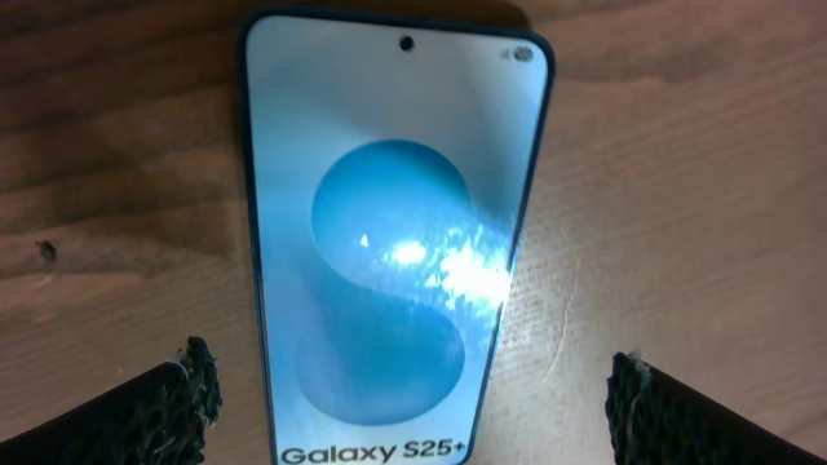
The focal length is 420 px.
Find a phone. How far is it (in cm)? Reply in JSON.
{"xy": [394, 105], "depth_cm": 10.2}
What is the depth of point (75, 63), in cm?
9.6
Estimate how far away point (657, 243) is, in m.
0.144
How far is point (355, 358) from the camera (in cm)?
13.3
